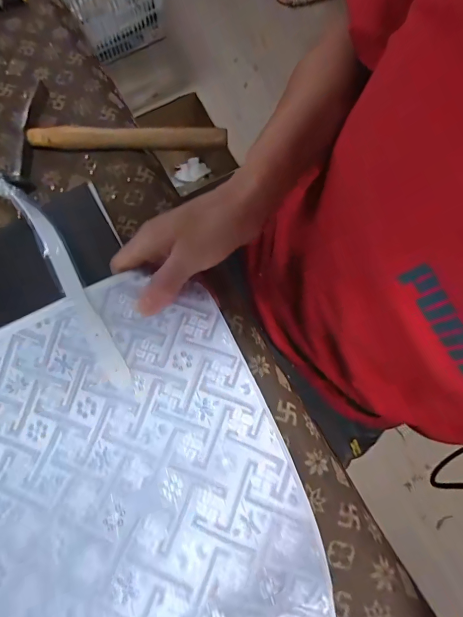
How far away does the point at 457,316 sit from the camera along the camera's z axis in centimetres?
23.3

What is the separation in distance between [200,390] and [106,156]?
270 mm

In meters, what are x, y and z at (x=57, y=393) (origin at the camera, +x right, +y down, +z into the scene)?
(-0.148, 0.070, 0.311)

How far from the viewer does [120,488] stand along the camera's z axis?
0.980 feet

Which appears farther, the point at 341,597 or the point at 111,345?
the point at 341,597

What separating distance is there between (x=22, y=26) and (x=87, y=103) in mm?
140

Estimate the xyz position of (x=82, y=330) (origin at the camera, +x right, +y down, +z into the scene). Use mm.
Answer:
(-123, 17, 298)

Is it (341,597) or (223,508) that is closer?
(223,508)

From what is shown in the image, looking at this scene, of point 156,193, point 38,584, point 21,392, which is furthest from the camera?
point 156,193

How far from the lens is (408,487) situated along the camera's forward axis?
3.468 feet

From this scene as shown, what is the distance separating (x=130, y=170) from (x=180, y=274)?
0.575ft

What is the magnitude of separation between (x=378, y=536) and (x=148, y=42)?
149.1 cm

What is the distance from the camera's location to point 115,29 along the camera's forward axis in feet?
3.60

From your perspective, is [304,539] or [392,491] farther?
[392,491]

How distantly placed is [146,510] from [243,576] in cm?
7.9

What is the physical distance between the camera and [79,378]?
0.31m

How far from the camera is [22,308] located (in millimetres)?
391

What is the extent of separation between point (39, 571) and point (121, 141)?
385 mm

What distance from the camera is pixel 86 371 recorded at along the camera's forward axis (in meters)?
0.31

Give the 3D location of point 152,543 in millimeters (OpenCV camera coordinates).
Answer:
(-57, 162, 277)

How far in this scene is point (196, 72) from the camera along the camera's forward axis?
3.965 feet

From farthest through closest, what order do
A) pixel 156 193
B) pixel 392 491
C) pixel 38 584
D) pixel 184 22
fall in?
1. pixel 184 22
2. pixel 392 491
3. pixel 156 193
4. pixel 38 584

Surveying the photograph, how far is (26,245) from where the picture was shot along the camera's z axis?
368 millimetres
